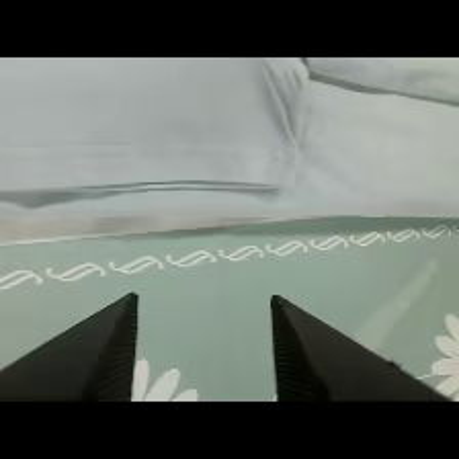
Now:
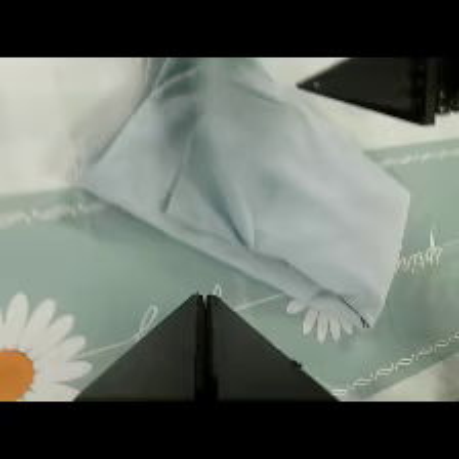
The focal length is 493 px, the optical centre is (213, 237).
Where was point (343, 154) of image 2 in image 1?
out of view
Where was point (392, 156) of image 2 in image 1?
out of view
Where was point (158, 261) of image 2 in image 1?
hidden
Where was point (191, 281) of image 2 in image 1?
hidden
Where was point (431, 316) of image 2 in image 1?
out of view
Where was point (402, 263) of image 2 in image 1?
out of view
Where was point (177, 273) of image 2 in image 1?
hidden
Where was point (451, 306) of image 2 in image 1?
out of view
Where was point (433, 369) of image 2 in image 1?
out of view
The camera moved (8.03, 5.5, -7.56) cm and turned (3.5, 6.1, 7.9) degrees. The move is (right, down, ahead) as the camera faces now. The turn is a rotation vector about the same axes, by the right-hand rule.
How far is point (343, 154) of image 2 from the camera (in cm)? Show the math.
Match in image 1: out of view, so can't triangulate
Depth by eye ≈ 53.7 cm
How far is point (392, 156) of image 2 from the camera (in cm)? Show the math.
Match in image 1: out of view, so can't triangulate
Depth by eye ≈ 57.7 cm
